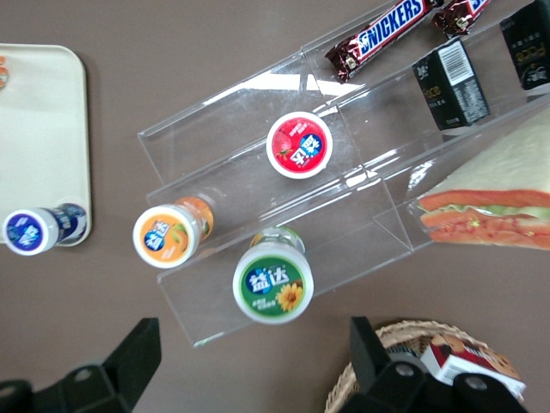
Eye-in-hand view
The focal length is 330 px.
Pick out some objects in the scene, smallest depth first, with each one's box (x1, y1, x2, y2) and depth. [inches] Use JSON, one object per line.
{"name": "wrapped sandwich", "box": [419, 108, 550, 250], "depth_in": 8.5}
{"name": "black small box", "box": [412, 38, 490, 131], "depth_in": 11.3}
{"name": "black small box", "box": [500, 0, 550, 90], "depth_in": 11.8}
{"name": "red cookie box", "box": [421, 335, 526, 398], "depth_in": 13.5}
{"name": "brown chocolate bar", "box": [326, 0, 444, 82], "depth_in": 14.9}
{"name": "blue lid candy bottle", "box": [2, 203, 87, 256], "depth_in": 15.0}
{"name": "wicker basket", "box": [325, 321, 488, 413], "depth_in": 15.8}
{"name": "clear plastic tray", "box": [302, 0, 531, 103], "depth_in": 16.2}
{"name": "clear plastic tray", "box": [139, 6, 538, 345], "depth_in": 16.6}
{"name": "clear plastic tray", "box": [384, 96, 550, 250], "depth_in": 17.0}
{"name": "white plastic tray", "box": [0, 44, 91, 245], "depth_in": 17.8}

